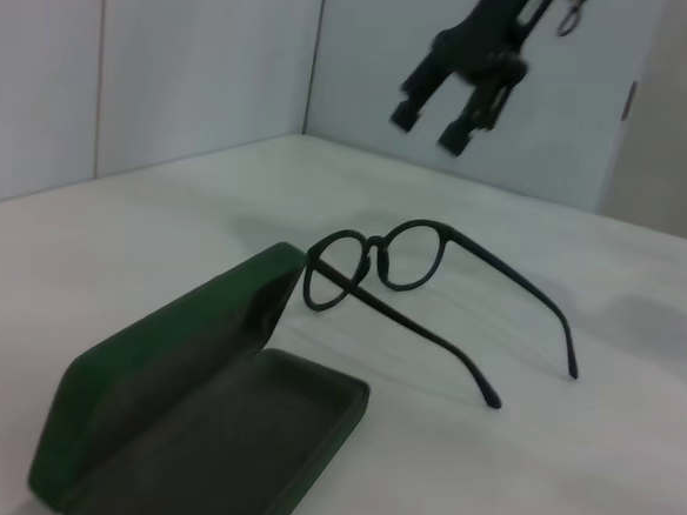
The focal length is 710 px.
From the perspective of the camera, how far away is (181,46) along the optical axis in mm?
677

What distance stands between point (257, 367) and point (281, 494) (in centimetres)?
9.7

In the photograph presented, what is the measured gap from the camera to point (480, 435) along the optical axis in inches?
14.91

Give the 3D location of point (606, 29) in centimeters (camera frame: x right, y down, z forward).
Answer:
(28.3, -24.6, 77.9)

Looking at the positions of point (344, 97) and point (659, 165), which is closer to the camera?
point (344, 97)

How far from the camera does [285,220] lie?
636 millimetres

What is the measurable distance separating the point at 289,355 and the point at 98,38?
337 mm

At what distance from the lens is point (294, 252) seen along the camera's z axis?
0.356 m

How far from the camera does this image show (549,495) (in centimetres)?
34.3

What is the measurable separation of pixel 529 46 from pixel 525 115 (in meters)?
0.077

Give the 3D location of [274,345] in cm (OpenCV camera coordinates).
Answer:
(-4.1, 5.3, 43.0)

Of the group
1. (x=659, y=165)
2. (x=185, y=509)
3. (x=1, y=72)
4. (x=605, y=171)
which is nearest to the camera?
(x=185, y=509)

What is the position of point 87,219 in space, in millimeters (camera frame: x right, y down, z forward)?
(-198, -30, 559)

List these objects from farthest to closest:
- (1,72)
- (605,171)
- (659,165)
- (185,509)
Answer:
(659,165), (605,171), (1,72), (185,509)

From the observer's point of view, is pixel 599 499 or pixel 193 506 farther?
pixel 599 499

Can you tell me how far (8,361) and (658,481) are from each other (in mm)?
337

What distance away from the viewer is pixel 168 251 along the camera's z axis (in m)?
0.530

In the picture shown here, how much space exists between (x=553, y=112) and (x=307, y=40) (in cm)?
31.5

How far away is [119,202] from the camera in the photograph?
0.603m

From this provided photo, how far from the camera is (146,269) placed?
49.7cm

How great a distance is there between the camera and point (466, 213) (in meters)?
0.752

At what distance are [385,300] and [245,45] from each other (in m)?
0.392

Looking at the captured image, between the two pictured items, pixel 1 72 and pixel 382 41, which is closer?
pixel 1 72
